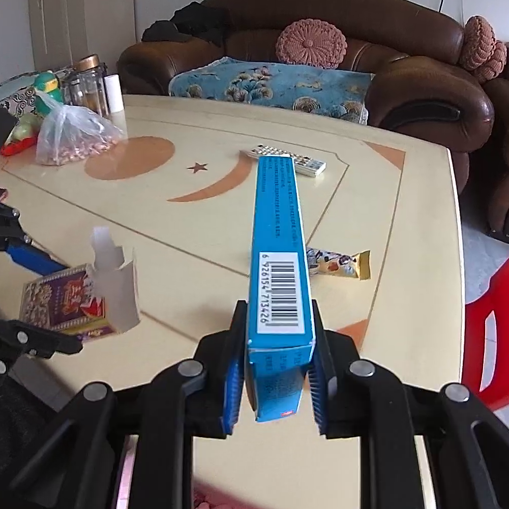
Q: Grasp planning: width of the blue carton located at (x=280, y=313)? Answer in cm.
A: 1.7cm
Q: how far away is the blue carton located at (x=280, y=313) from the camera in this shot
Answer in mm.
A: 84mm
